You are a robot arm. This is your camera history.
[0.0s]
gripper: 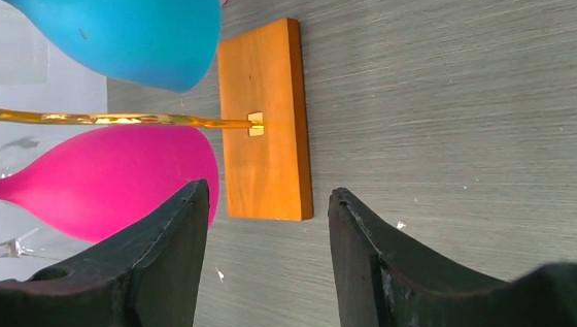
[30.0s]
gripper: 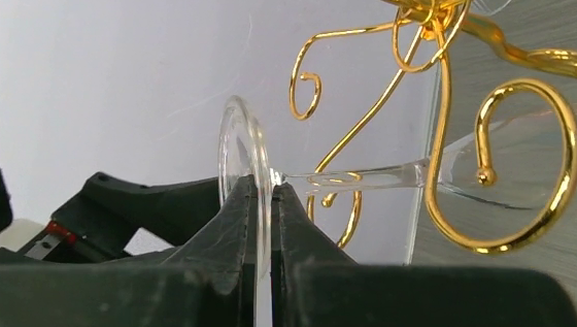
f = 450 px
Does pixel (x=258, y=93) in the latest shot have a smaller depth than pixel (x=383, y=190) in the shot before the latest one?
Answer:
no
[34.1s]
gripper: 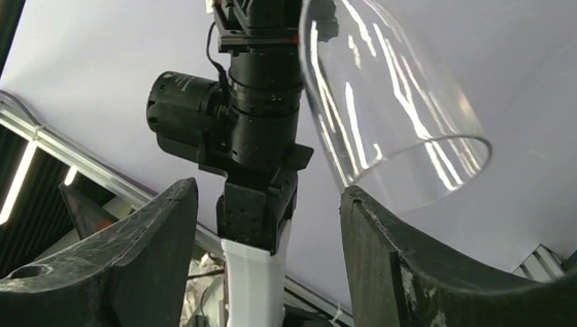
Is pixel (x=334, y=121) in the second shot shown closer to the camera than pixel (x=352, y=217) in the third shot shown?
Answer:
no
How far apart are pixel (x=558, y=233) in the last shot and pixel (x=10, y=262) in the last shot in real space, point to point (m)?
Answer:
4.258 m
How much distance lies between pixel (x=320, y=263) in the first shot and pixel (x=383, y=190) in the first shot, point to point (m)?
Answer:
0.111 m
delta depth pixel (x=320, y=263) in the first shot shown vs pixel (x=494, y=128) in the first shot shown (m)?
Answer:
0.126 m
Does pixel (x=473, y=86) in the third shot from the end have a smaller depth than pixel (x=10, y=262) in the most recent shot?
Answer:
yes
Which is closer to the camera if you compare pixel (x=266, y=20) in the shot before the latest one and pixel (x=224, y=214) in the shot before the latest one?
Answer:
pixel (x=224, y=214) in the shot before the latest one
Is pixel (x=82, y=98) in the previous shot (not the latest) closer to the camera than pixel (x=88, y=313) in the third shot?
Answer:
no
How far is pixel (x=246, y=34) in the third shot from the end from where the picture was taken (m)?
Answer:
0.503 m
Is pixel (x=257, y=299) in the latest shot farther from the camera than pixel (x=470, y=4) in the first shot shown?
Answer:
yes
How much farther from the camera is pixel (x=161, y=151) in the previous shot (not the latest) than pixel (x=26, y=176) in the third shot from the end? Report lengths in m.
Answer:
0.406 m
